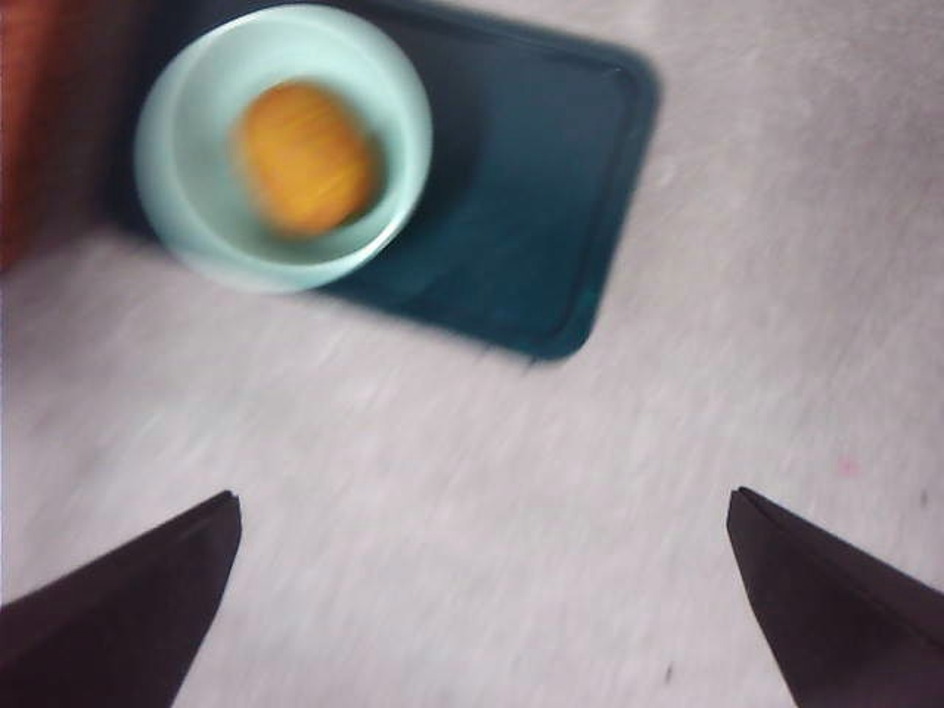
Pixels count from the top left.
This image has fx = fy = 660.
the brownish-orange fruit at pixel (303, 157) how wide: 6.2 cm
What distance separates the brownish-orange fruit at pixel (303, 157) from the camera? 30.5 cm
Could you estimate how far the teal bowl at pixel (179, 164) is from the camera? 30.4 cm
